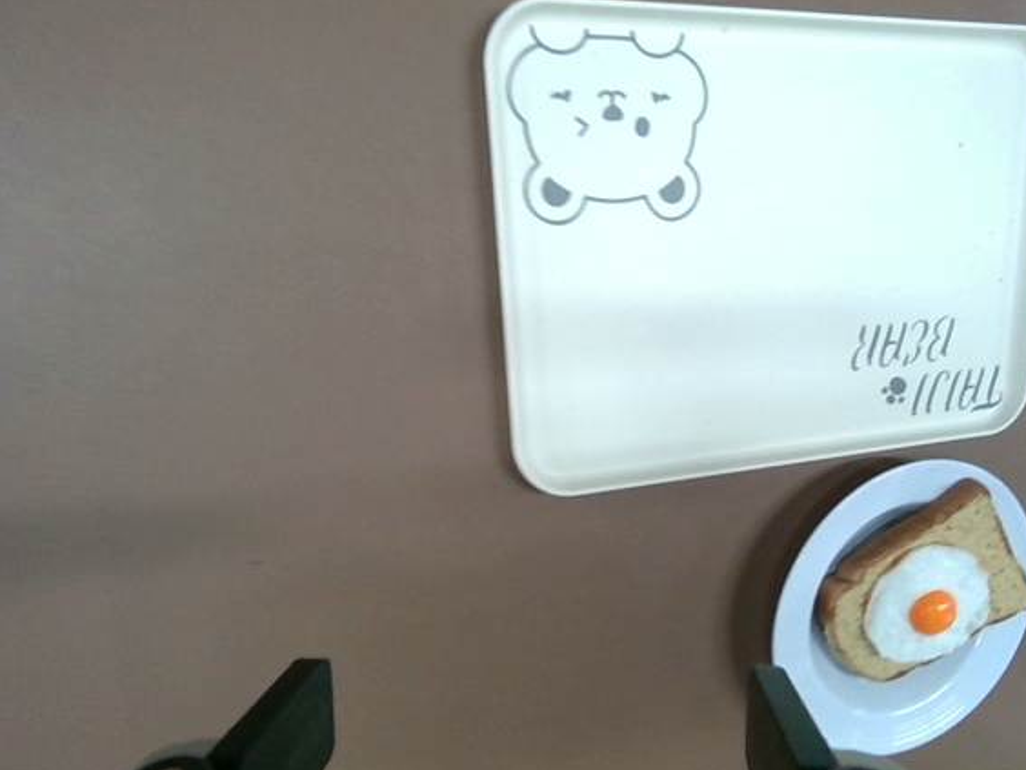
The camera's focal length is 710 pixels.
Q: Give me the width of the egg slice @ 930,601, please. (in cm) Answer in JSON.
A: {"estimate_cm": 8.9}
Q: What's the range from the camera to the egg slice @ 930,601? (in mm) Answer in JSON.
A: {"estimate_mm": 470}
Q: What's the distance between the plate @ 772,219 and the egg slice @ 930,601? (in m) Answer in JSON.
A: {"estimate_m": 0.273}
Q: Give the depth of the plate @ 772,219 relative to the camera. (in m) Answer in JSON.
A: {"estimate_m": 0.427}
